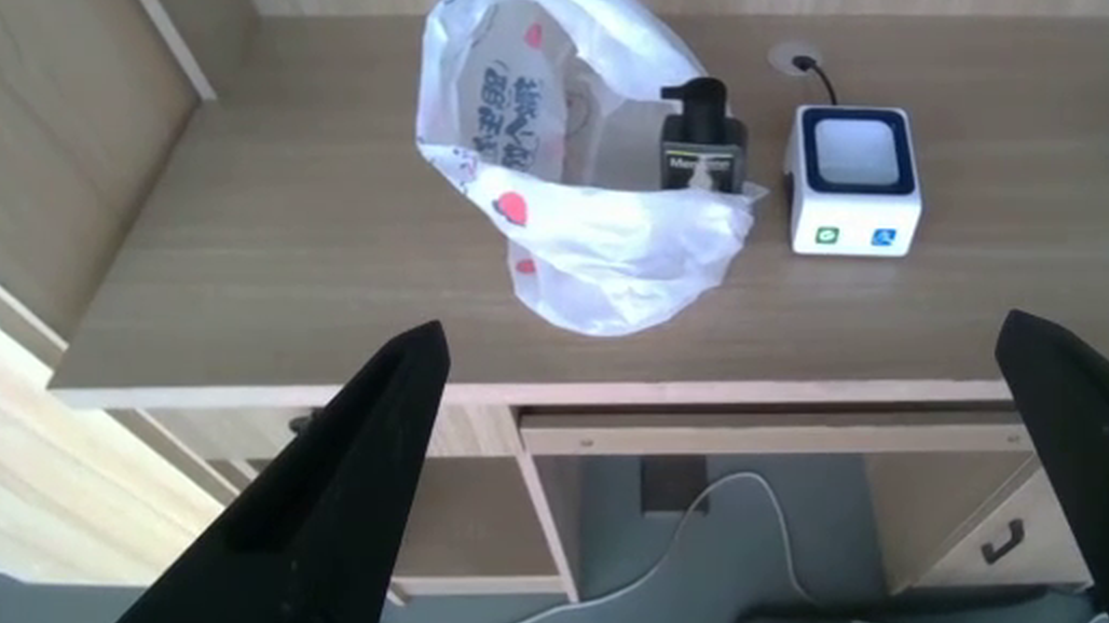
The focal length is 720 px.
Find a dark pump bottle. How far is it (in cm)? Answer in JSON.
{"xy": [704, 141], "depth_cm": 51.4}
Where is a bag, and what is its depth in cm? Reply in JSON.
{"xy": [551, 57], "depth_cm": 64.3}
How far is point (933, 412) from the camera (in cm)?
61.3
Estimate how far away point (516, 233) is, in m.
0.53
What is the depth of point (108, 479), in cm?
76.1
